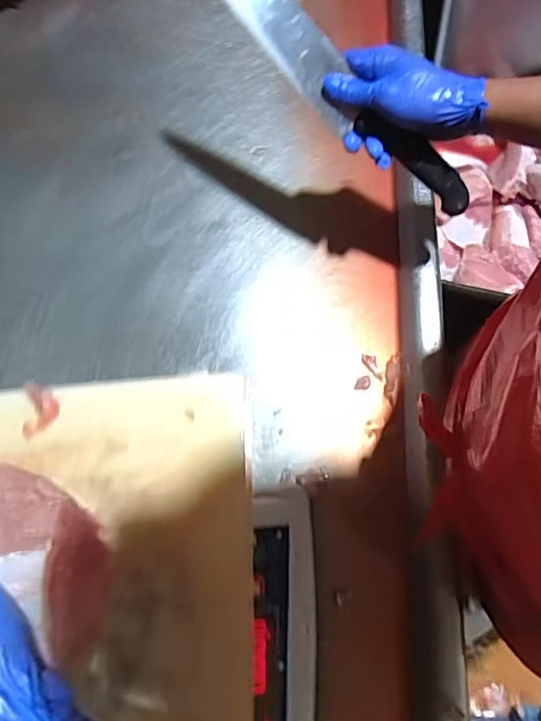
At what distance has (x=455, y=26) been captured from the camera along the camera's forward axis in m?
0.971

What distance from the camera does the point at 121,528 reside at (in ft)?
1.422

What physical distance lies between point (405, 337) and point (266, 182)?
0.257 meters

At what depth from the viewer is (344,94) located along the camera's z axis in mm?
458

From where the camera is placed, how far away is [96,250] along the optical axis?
0.694m

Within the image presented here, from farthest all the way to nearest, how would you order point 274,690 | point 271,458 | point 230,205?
point 230,205 → point 271,458 → point 274,690

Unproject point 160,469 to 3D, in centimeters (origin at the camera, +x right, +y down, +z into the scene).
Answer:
(-7.2, 7.0, 43.5)

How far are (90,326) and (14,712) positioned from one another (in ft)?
1.576

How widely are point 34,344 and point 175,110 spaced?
1.112 feet

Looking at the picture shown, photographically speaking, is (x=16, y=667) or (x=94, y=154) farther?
(x=94, y=154)

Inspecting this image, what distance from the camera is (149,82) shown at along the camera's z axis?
29.93 inches

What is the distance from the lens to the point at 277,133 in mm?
700

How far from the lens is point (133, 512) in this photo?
1.422 ft

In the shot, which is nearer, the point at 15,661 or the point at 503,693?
the point at 15,661

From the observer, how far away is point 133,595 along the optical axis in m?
0.421

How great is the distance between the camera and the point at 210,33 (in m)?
0.751

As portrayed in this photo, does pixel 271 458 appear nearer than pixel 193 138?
Yes

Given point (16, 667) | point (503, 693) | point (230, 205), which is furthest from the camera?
point (503, 693)

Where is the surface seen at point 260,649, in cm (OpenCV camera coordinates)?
(-0.1, 21.7, 49.3)

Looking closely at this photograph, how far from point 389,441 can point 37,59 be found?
0.714m

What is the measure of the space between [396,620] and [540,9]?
1015mm

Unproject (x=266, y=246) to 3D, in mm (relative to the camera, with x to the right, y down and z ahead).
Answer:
(-1, -138, 653)

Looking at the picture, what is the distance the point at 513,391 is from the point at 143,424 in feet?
0.890
